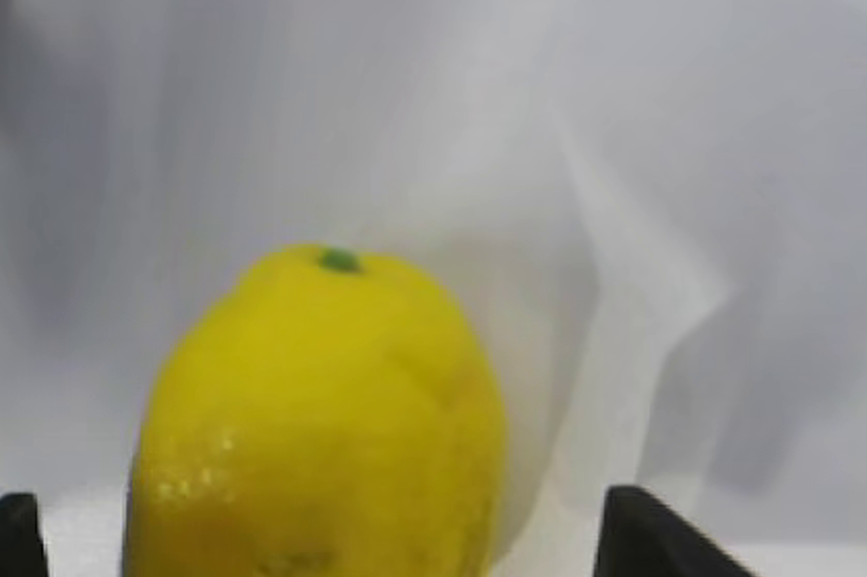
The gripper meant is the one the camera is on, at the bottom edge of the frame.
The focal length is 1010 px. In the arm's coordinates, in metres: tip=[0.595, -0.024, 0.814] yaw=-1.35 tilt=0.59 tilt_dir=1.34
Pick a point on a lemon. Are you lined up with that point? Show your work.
Lemon: at (317, 507)
Going straight down, the gripper lands at: (313, 560)
Offset right in the picture ≈ 0.005 m
Offset up in the picture ≈ 0.010 m
Picture right, in the arm's axes = (cos(yaw), sin(yaw)) = (cos(-1.35), sin(-1.35)) = (0.219, -0.976)
Picture up, in the arm's axes = (-sin(yaw), cos(yaw)) = (0.976, 0.219)
Move = offset right × picture right + offset up × picture up = 0.005 × (0.219, -0.976) + 0.010 × (0.976, 0.219) = (0.011, -0.003) m
New position = tip + move = (0.595, -0.024) + (0.011, -0.003) = (0.606, -0.027) m
Distance to move = √(0.011² + (-0.003)²) = 0.011 m
Lined up (within 0.02 m)? 0.011 < 0.02, so yes
